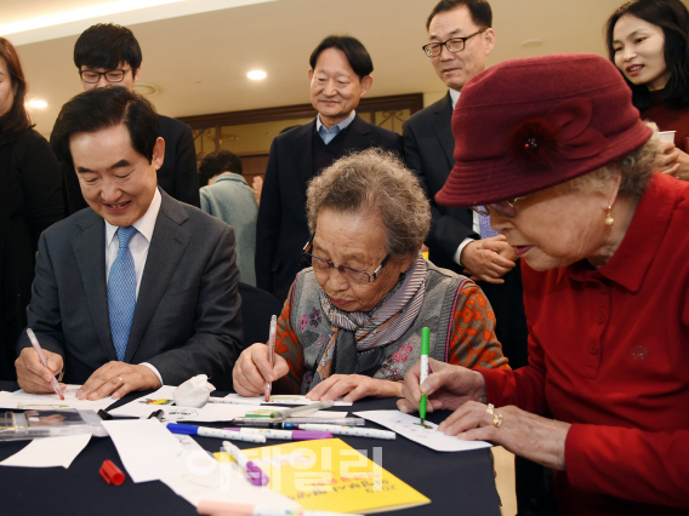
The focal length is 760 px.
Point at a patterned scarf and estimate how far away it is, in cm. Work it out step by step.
Pixel: (370, 327)
Edges: (311, 385), (426, 271)
Span in the image = sqrt((426 - 311)^2 + (385 - 271)^2) = 162 px
Actual span: about 28.2 cm
Depth = focal length * actual span / span in the image = 760 * 28.2 / 162 = 132.3 cm
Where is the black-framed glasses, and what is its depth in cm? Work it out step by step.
Pixel: (342, 268)
Edges: (303, 254), (379, 275)
Span in the image = sqrt((379 - 303)^2 + (275 - 254)^2) = 79 px
Actual span: about 13.2 cm
Depth = focal length * actual span / span in the image = 760 * 13.2 / 79 = 127.0 cm
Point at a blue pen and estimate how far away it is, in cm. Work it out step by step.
Pixel: (212, 433)
Edges: (165, 426), (266, 440)
Span in the image = sqrt((266 - 165)^2 + (440 - 426)^2) = 102 px
Actual span: about 12.6 cm
Depth = focal length * actual span / span in the image = 760 * 12.6 / 102 = 93.9 cm
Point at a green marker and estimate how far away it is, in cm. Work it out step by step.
Pixel: (423, 370)
Edges: (422, 423), (426, 326)
Span in the image = sqrt((426 - 422)^2 + (423 - 326)^2) = 97 px
Actual span: about 13.4 cm
Depth = focal length * actual span / span in the image = 760 * 13.4 / 97 = 105.0 cm
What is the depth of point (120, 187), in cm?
141.1
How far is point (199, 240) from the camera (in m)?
1.498
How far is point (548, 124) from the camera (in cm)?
87.2
